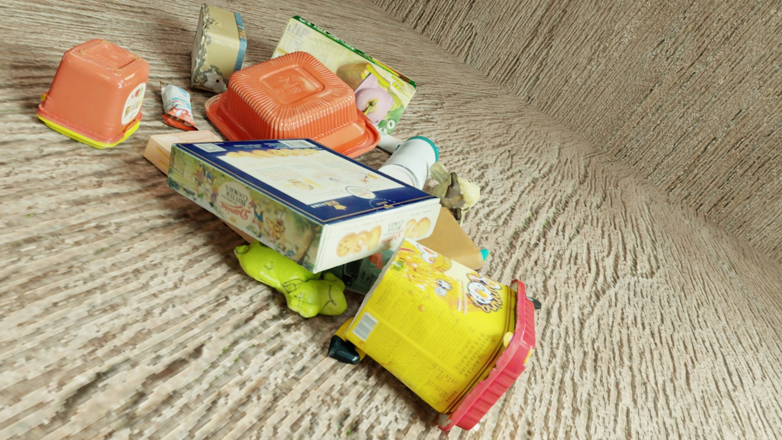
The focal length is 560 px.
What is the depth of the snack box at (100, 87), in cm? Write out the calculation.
Endpoints: (120, 46), (76, 140)
Actual span ≈ 9.9 cm
Span in the image = sqrt((120 - 76)^2 + (140 - 46)^2) = 104 px
Distance from the camera = focal length * actual span / span in the image = 560 * 9.9 / 104 = 53.3 cm
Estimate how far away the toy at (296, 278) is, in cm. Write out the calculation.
Endpoints: (234, 253), (346, 302)
Actual span ≈ 10.9 cm
Span in the image = sqrt((346 - 234)^2 + (302 - 253)^2) = 122 px
Distance from the camera = focal length * actual span / span in the image = 560 * 10.9 / 122 = 50.0 cm
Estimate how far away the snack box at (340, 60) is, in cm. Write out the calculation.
Endpoints: (280, 37), (404, 110)
Actual span ≈ 24.6 cm
Span in the image = sqrt((404 - 280)^2 + (110 - 37)^2) = 144 px
Distance from the camera = focal length * actual span / span in the image = 560 * 24.6 / 144 = 95.7 cm
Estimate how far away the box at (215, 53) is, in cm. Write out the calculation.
Endpoints: (227, 10), (210, 91)
Actual span ≈ 12.0 cm
Span in the image = sqrt((227 - 210)^2 + (91 - 10)^2) = 83 px
Distance from the camera = focal length * actual span / span in the image = 560 * 12.0 / 83 = 81.0 cm
